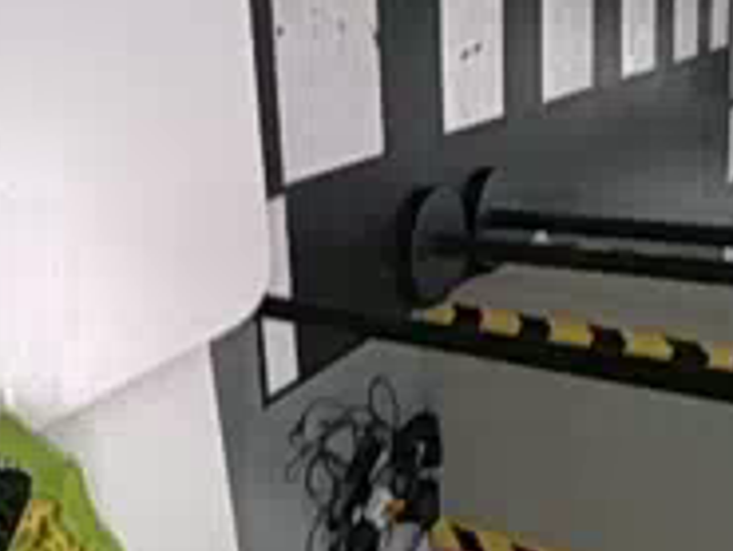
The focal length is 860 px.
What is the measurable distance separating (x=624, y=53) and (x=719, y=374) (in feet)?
9.107

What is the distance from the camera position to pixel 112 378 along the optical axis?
454 millimetres

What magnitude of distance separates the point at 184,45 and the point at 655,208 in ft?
14.291

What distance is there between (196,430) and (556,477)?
187.3cm

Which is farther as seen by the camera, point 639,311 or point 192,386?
point 639,311

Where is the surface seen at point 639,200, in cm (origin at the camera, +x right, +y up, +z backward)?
(133.7, 37.4, -423.0)

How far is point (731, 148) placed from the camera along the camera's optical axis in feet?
20.324

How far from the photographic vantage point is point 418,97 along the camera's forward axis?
7.297 feet

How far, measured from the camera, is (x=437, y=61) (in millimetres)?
2286

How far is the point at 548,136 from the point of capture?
3070mm

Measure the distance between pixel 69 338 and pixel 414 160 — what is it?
187.8cm

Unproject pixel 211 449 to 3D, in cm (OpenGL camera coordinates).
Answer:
(-10.4, -11.6, -58.4)

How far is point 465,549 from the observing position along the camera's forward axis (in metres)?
2.492

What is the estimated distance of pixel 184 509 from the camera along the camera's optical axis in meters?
0.564

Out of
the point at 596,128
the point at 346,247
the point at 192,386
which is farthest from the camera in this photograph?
the point at 596,128

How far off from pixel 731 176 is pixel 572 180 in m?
3.548

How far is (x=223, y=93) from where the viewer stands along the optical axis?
49.6cm

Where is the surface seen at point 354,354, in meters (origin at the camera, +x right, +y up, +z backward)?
(-0.030, -0.189, -2.106)

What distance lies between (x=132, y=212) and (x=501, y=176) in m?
2.337

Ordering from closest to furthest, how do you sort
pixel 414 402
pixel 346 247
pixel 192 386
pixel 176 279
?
pixel 176 279, pixel 192 386, pixel 346 247, pixel 414 402

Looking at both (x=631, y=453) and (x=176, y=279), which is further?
(x=631, y=453)

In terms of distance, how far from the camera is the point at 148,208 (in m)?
0.458
